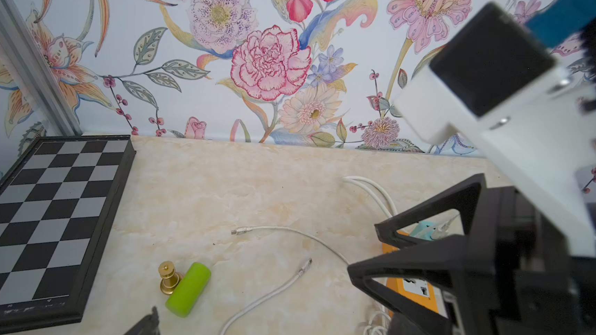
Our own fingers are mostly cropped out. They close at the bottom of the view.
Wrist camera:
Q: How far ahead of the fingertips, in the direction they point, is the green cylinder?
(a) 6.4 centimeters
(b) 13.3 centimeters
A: (b)
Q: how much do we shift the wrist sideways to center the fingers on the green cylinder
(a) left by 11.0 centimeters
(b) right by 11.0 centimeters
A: (a)
